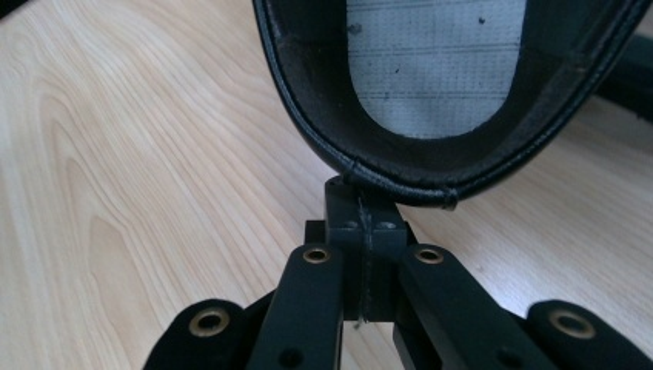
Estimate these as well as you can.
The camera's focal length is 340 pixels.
### How far is pixel x=204, y=239 to pixel x=262, y=59, in mm?
125 mm

### How far is pixel x=262, y=59 from me, looking through this camera, in mm?
223 mm

### For this image, determine the depth of pixel x=204, y=239. Use mm.
170 mm

### What's the depth of pixel x=227, y=94 in this frame, in mm?
215 mm

### Distance of pixel x=227, y=94 relative to pixel x=136, y=45, in mm?
118 mm

### How far back from the lens is pixel x=598, y=232, in mm?
128 mm

